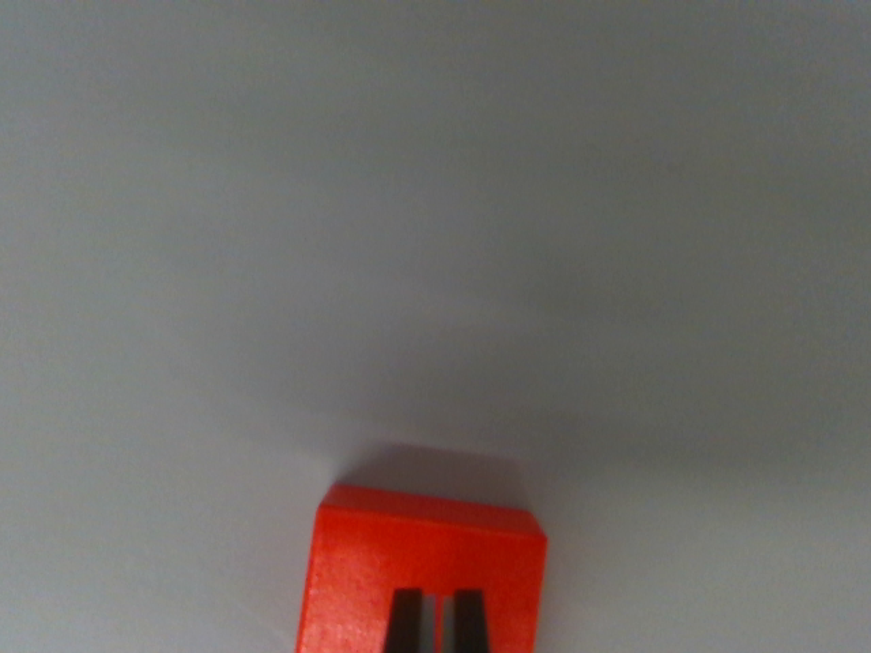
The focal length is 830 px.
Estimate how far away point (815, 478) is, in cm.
17.7
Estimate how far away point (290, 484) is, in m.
0.176
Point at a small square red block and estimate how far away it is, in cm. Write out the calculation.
Location: (379, 540)
Edge pixels: (310, 567), (538, 598)
Apparent size = √((538 - 310)² + (598 - 567)²) = 230 px
Actual size ≈ 4.3 cm
Distance = focal length · actual size / apparent size = 830 · 4.3 / 230 = 15.5 cm
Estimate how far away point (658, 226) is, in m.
0.176
